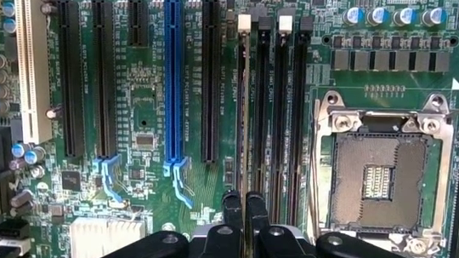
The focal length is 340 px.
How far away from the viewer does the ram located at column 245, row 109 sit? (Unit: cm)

About 18.8 cm.

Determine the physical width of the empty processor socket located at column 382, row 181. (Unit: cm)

Roughly 4.8 cm.

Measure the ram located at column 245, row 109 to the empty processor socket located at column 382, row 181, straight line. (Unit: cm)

I'd say 8.8 cm.

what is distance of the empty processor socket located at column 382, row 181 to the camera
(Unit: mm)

Approximately 188 mm.

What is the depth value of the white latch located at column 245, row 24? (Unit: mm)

Close to 167 mm.

